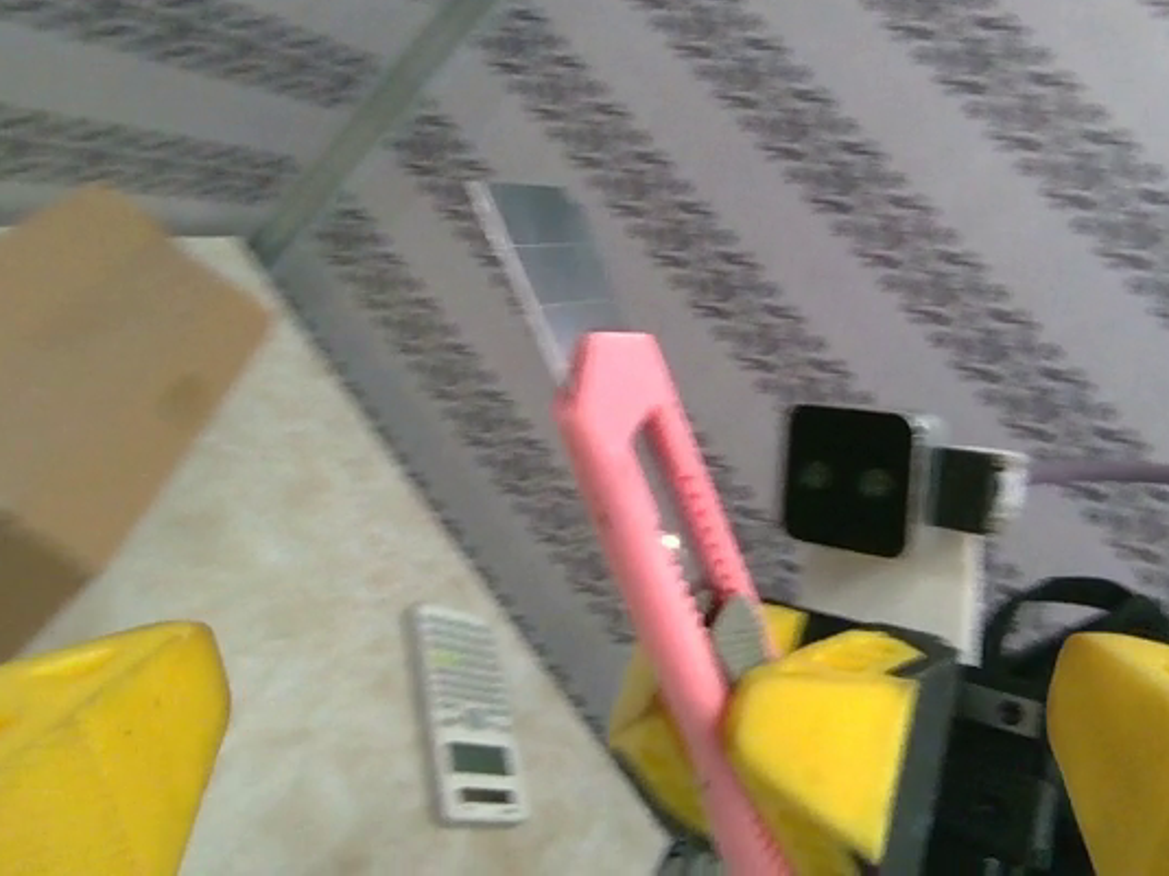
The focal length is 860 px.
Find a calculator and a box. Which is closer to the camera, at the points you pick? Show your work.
Calculator: at (466, 717), depth ≈ 65.3 cm
Box: at (99, 346), depth ≈ 42.5 cm
Depths: 42.5 < 65.3
Closer: box
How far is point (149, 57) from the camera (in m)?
0.64
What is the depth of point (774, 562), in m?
0.76
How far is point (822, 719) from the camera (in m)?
0.17
